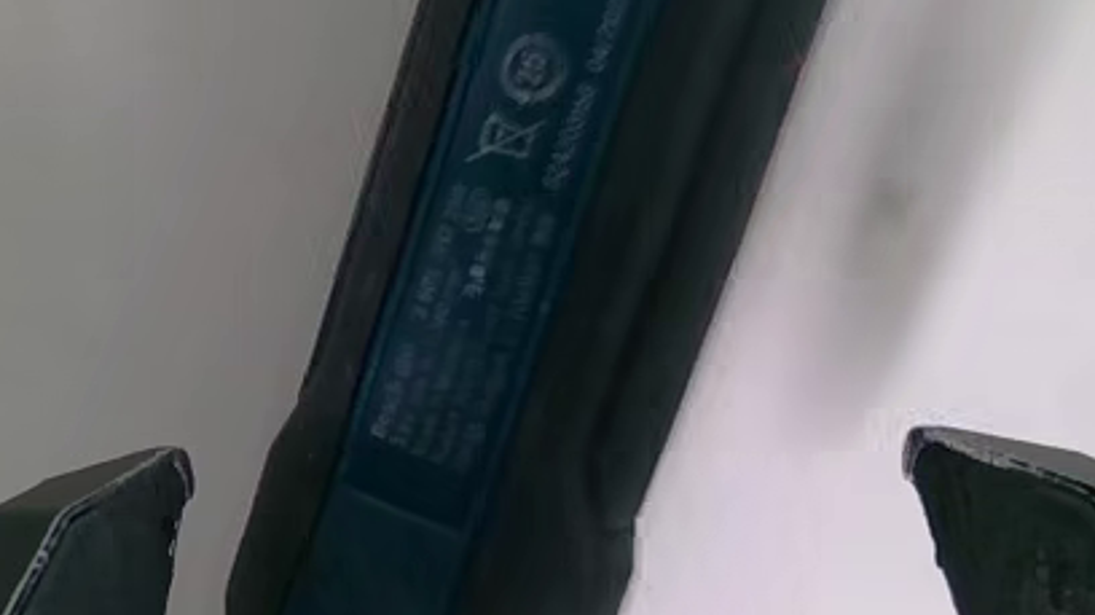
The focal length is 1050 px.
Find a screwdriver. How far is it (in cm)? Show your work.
Pixel: (505, 302)
Opposite edges: (326, 311), (668, 439)
Apparent span = √((668 − 326)² + (439 − 311)²) = 365 px
Real span ≈ 3.3 cm
Depth = focal length × real span ÷ apparent span = 1050 × 3.3 ÷ 365 = 9.5 cm
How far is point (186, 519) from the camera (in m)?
0.123
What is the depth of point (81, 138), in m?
0.116
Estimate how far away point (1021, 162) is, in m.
0.108
